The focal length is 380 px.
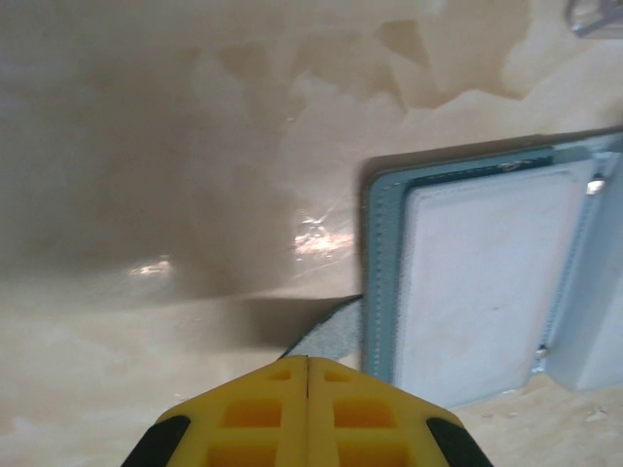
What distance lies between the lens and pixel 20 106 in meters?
0.07

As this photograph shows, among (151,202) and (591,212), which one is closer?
(151,202)

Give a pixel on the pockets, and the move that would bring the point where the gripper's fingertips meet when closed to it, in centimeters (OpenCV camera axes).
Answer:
(477, 282), offset (5.3, -2.0, 2.4)

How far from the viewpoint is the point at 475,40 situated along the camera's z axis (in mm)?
92

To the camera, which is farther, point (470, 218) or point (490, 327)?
point (490, 327)

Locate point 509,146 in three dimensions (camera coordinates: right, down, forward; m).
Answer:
(0.059, -0.026, 0.109)

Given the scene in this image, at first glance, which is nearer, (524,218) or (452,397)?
(524,218)

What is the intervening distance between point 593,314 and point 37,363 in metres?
0.18

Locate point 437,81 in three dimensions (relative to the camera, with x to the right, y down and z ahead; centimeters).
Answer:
(3.3, -3.9, 9.4)

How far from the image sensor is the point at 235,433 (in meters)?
0.06

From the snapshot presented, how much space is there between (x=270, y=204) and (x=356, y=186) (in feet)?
0.08

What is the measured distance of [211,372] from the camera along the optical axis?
0.12m

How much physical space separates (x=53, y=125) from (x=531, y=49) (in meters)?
0.11

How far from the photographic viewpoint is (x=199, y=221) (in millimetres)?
95

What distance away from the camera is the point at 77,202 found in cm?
8.5

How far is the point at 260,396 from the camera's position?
0.07m

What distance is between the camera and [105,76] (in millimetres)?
76

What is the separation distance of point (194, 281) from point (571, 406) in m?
0.20
